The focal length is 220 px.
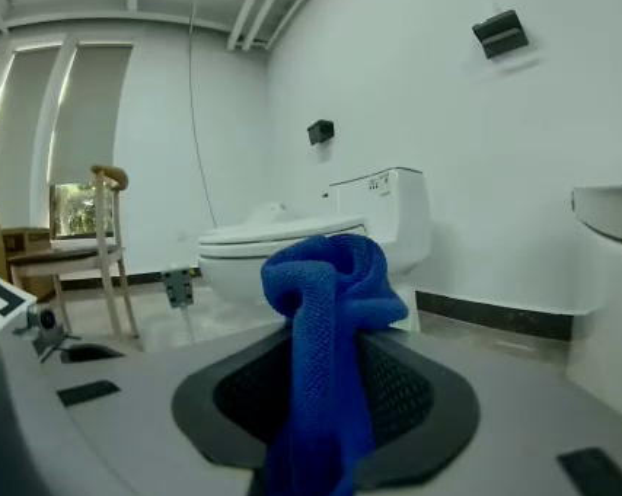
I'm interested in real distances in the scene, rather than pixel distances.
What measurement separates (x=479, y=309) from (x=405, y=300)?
1.034 ft

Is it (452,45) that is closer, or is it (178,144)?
(452,45)

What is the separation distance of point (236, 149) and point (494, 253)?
2300 millimetres

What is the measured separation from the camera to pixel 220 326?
101.6 cm

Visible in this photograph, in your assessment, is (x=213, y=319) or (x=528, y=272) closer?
(x=528, y=272)

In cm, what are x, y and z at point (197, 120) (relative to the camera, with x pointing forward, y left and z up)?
(188.3, 117.1, 124.9)

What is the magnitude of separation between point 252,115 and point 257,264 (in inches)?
89.97

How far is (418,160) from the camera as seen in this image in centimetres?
84.2

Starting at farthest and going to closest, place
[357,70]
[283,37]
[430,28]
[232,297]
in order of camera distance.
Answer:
[283,37] > [357,70] > [430,28] > [232,297]

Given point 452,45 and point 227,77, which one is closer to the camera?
point 452,45

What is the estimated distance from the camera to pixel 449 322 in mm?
802

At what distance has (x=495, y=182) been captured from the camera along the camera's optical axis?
0.593m

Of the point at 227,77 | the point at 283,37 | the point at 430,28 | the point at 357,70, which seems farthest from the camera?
the point at 227,77

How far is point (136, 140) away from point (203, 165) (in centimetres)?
69.4

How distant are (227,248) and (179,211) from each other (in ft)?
6.003

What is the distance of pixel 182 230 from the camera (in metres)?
1.941

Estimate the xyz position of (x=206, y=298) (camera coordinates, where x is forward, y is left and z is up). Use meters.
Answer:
(1.412, 0.695, -0.346)

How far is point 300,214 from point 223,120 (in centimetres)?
134.8

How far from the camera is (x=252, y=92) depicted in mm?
2095

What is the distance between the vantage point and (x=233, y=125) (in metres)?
2.057

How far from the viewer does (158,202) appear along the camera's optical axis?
181.1 centimetres

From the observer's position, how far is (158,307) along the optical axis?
1.257 m

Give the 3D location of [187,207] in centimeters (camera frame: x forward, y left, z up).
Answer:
(194.1, 117.6, 36.2)
